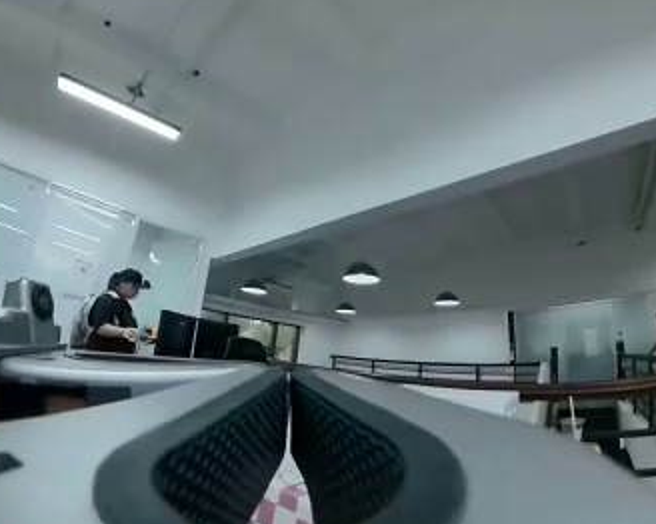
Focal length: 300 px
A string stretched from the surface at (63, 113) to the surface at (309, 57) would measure 3.1 m.
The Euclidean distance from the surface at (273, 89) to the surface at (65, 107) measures 2.6 m.
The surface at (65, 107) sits 2.6 m from the camera.
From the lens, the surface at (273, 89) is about 3.0 m away.
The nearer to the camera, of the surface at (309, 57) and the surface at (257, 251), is the surface at (309, 57).
